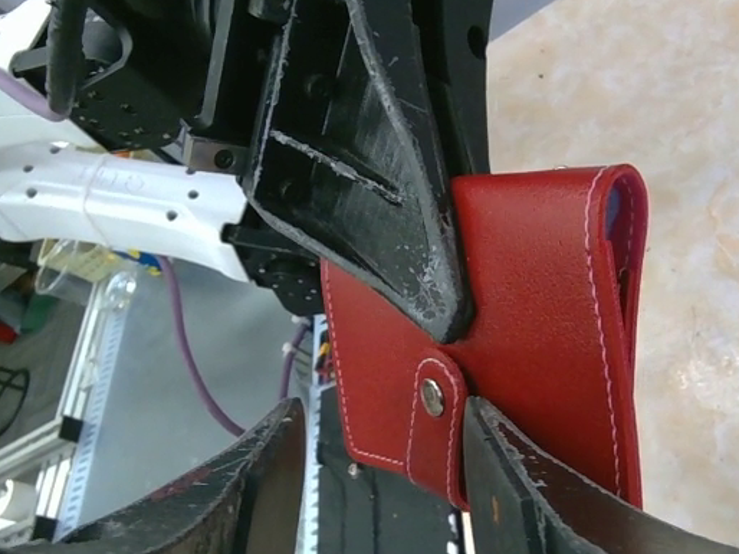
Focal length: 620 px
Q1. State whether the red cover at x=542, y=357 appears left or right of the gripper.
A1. right

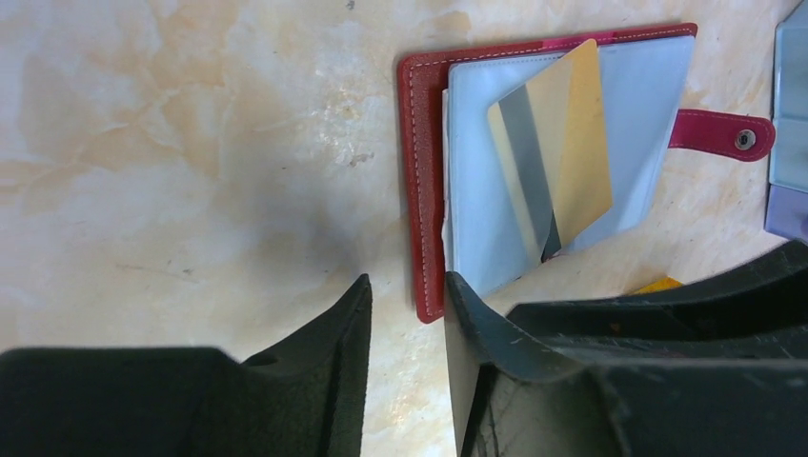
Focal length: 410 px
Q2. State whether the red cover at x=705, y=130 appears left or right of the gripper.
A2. right

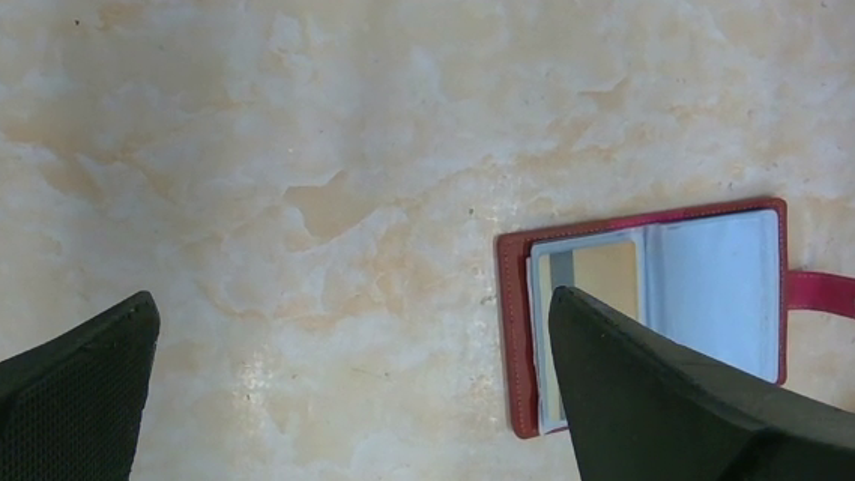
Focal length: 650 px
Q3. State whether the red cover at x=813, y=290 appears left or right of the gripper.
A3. right

